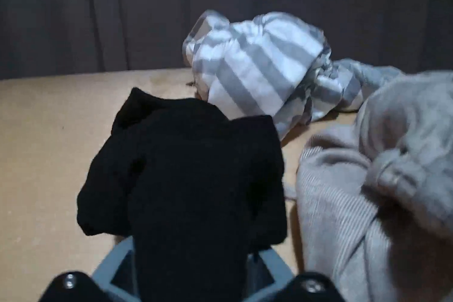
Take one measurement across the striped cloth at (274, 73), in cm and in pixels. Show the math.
Physical span ≈ 20.3 cm
Edges: (191, 30), (346, 110)
Apparent span = √((346 − 191)² + (110 − 30)²) = 174 px
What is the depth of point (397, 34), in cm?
96.7
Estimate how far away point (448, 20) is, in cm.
90.5
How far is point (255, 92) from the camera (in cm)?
22.8
